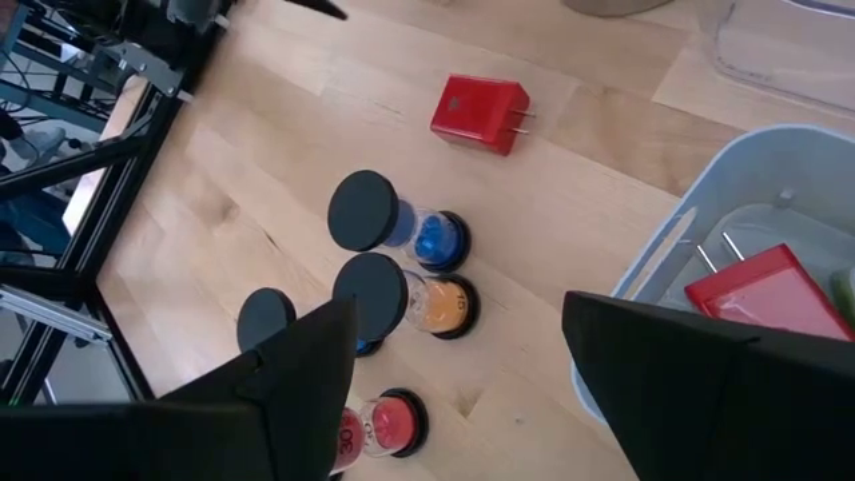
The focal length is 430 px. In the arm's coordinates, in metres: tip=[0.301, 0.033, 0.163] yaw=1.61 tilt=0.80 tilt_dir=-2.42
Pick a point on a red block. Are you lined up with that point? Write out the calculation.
Red block: pixel (482, 107)
Spot straight below the gripper: (608, 329)
Offset right in the image ≈ -0.061 m
Offset up in the image ≈ 0.149 m
Image right, in the arm's axes = (cos(yaw), sin(yaw)) = (cos(1.61), sin(1.61)) = (-0.039, 0.999)
Image up, in the arm's axes = (-sin(yaw), cos(yaw)) = (-0.999, -0.039)
Move = offset right × image right + offset up × image up = -0.061 × (-0.039, 0.999) + 0.149 × (-0.999, -0.039) = (-0.146, -0.067) m
New position = tip + move = (0.301, 0.033) + (-0.146, -0.067) = (0.155, -0.034) m
Distance to move = √((-0.146)² + (-0.067)²) = 0.161 m
Lined up (within 0.02 m)? 0.161 ≥ 0.02, so no
